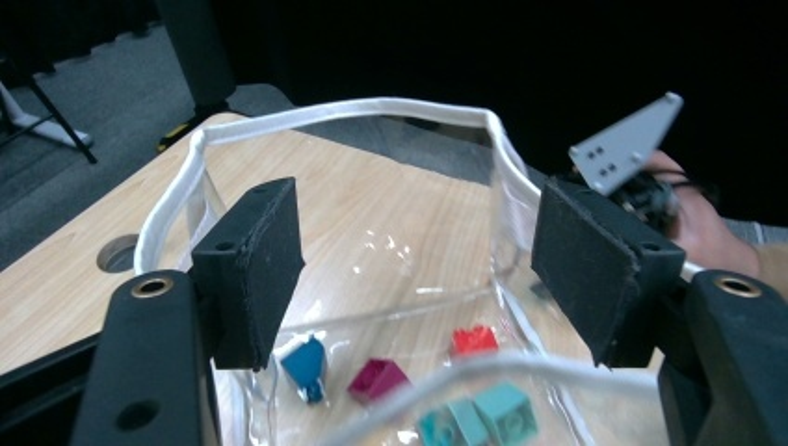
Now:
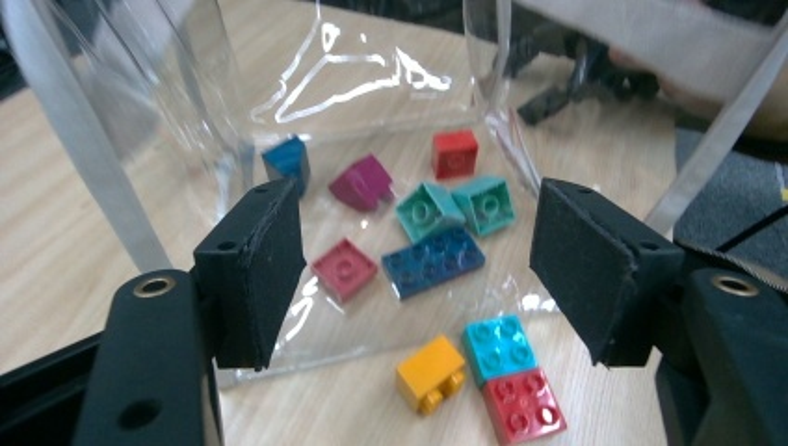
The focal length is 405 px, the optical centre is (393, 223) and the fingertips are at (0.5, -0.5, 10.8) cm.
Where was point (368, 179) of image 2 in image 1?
[386, 380]
